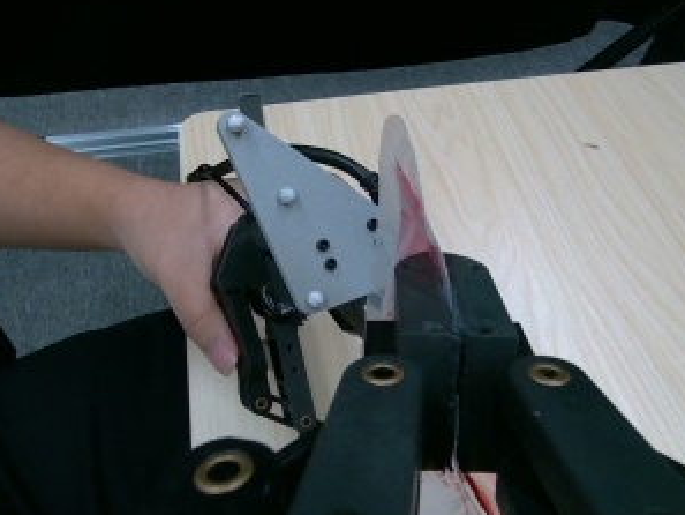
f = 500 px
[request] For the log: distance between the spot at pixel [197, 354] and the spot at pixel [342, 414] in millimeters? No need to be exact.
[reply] 307
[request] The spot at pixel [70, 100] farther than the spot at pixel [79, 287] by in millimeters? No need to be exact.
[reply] 275
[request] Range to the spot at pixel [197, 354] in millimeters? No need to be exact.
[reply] 351
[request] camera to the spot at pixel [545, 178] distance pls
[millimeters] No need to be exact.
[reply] 439
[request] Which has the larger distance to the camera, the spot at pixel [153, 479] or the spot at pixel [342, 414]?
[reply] spot at pixel [153, 479]
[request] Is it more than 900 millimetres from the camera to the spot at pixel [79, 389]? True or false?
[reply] False.
